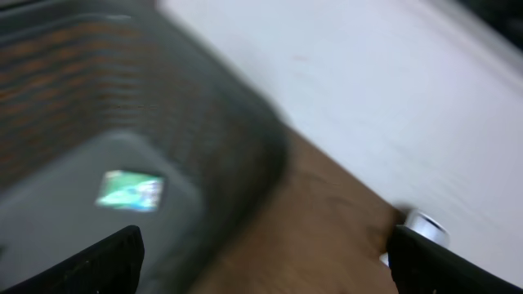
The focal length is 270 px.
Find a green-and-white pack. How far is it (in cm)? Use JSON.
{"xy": [130, 190], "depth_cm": 42.9}
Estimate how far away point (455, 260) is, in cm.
6.6
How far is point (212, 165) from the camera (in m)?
0.390
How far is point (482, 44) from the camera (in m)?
0.378
